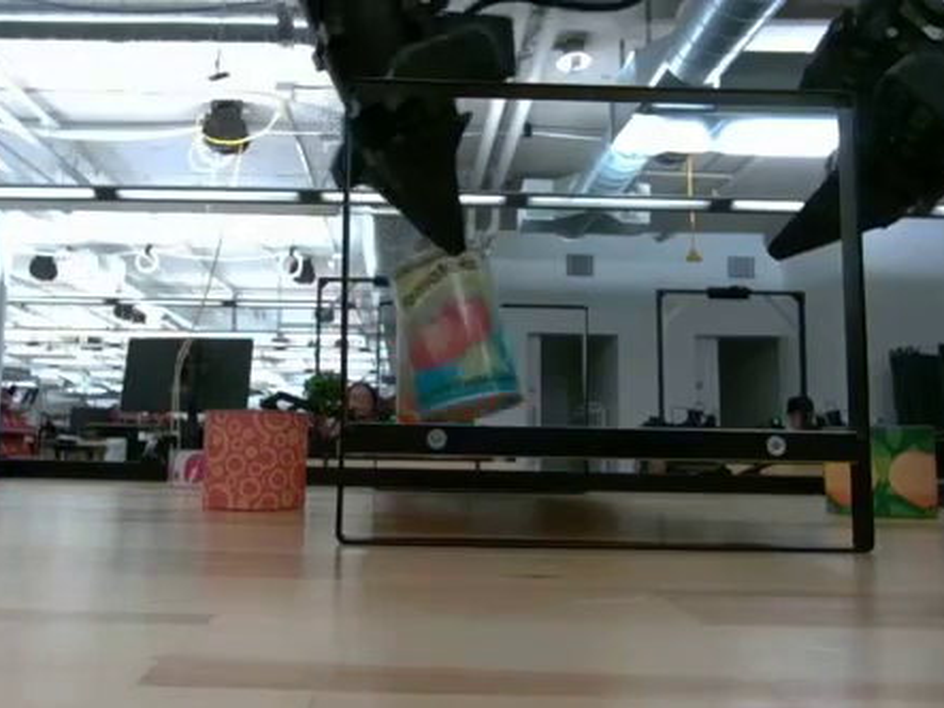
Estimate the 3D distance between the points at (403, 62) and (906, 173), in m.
0.282
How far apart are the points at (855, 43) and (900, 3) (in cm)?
2.6
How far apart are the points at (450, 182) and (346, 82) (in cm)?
8.2
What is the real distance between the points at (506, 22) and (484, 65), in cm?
9.9
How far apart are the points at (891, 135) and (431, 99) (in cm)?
25.4
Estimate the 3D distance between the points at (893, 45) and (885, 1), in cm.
2.4
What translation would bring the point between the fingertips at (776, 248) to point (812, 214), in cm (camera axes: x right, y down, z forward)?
1.1, -1.7, -2.0
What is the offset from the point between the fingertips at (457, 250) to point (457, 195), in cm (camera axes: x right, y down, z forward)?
-0.1, -3.0, -1.4
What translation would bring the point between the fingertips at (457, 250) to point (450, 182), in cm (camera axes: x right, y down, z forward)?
-0.5, -3.7, -1.8
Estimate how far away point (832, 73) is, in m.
0.425
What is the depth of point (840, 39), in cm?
40.4
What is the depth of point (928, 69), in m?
0.330
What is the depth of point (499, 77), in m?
0.432
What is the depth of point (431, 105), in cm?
38.5
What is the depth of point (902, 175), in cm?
38.3
